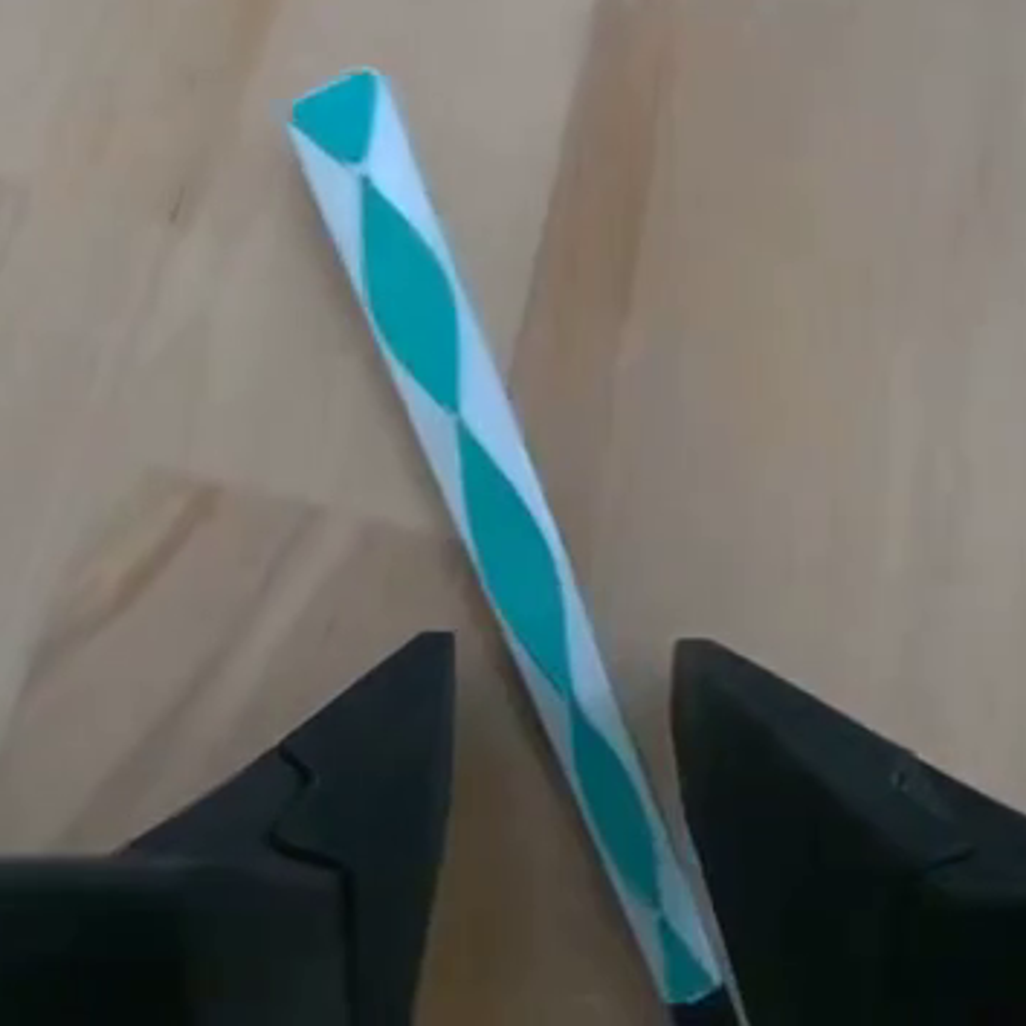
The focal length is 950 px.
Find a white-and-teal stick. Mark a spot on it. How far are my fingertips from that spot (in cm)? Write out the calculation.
Where the fingertips would meet: pixel (582, 673), depth: about 10.9 cm
White-and-teal stick: pixel (482, 505), depth: about 11.4 cm
Forward = object depth - fingertip depth = 11.4 - 10.9 = 0.5 cm
Right of the fingertips: about -1.2 cm
Down from the fingertips: about -1.9 cm
Distance = sqrt(forward^2 + right^2 + down^2) = sqrt(0.5^2 + (-1.2)^2 + (-1.9)^2) = 2.3 cm
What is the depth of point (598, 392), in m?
0.12
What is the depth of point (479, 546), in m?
0.11
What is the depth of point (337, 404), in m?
0.12
